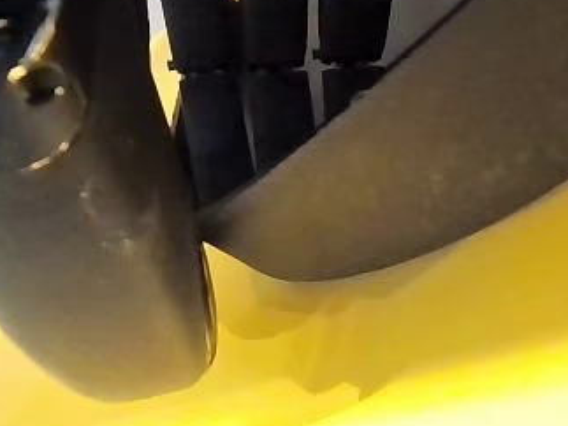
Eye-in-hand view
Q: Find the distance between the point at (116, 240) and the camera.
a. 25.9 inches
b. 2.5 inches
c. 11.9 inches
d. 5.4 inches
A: b. 2.5 inches
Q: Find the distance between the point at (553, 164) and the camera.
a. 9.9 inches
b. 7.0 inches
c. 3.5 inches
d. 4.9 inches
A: c. 3.5 inches
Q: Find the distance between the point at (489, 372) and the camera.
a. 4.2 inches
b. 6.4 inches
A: a. 4.2 inches
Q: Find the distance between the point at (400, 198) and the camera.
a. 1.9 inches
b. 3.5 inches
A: b. 3.5 inches
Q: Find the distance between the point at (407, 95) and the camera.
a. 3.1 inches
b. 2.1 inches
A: a. 3.1 inches
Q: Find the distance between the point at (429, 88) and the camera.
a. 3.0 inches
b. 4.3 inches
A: a. 3.0 inches
